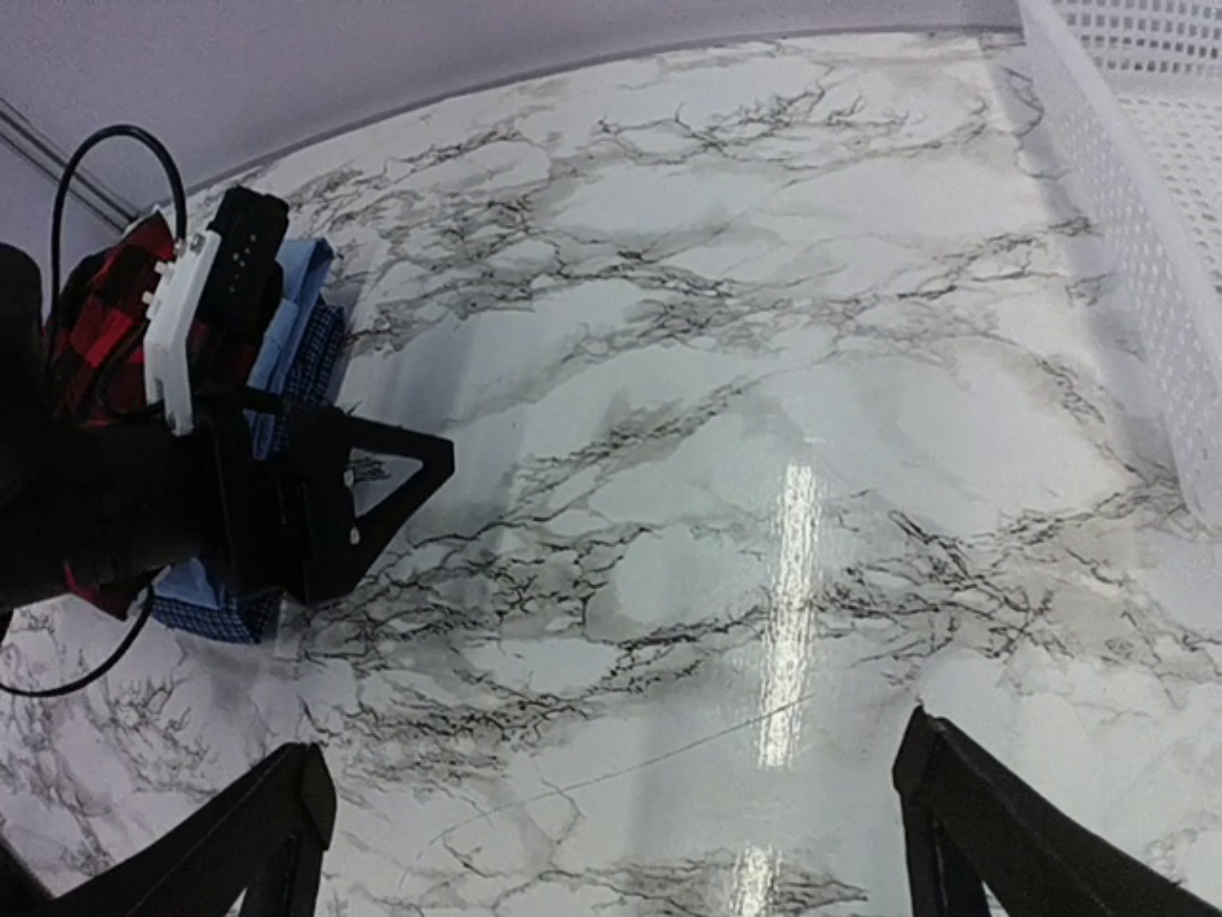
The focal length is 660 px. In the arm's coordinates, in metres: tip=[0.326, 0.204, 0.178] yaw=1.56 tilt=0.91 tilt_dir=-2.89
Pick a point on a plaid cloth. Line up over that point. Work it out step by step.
Plaid cloth: at (235, 619)
Going straight down, the gripper lands at: (736, 744)
Error right in the image ~ -0.248 m
Error up in the image ~ 0.054 m
Image right, in the arm's axes = (cos(yaw), sin(yaw)) = (cos(1.56), sin(1.56)) = (0.011, 1.000)
Image up, in the arm's axes = (-sin(yaw), cos(yaw)) = (-1.000, 0.011)
Move = error right * image right + error up * image up = -0.248 * (0.011, 1.000) + 0.054 * (-1.000, 0.011) = (-0.057, -0.247) m
Target = tip + move = (0.326, 0.204) + (-0.057, -0.247) = (0.269, -0.043) m
Distance to move = sqrt((-0.057)**2 + (-0.247)**2) = 0.253 m
Lined up before moving (within 0.02 m)? 0.253 >= 0.02, so no
